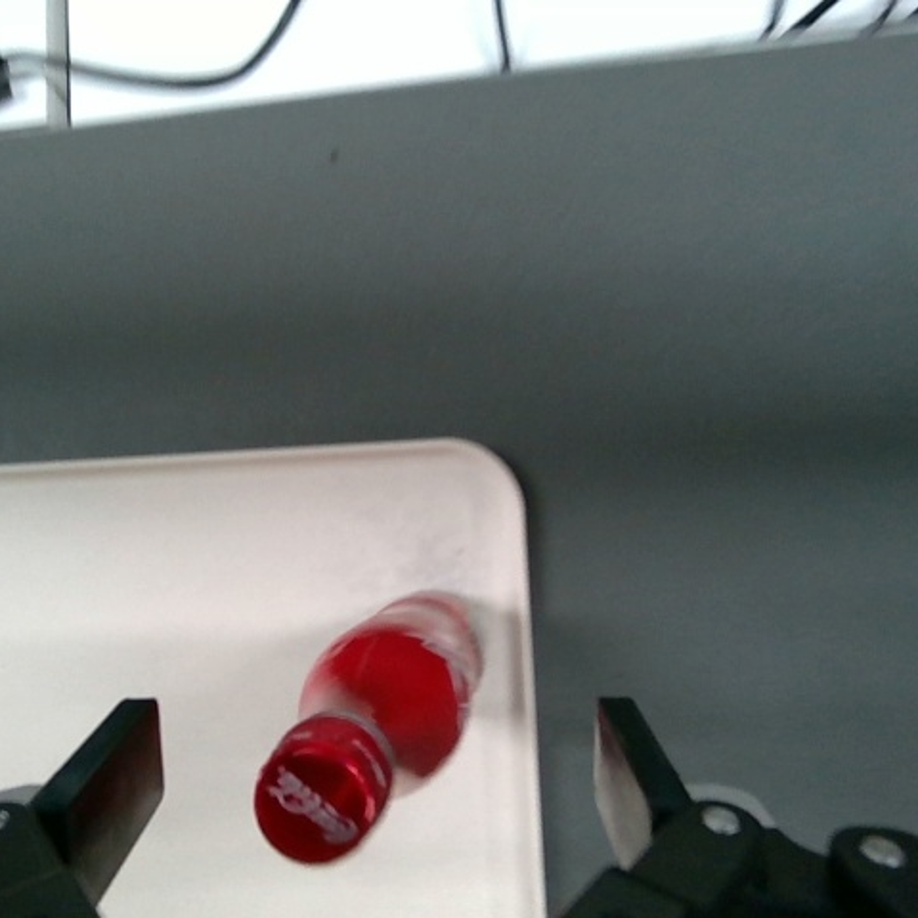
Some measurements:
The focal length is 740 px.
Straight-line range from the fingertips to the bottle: 2.6 cm.
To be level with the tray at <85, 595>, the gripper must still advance 19.9 cm.
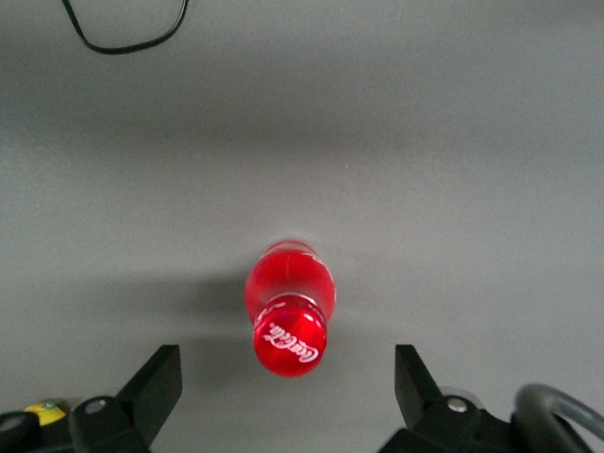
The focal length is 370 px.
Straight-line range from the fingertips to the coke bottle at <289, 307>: 2.5 cm.
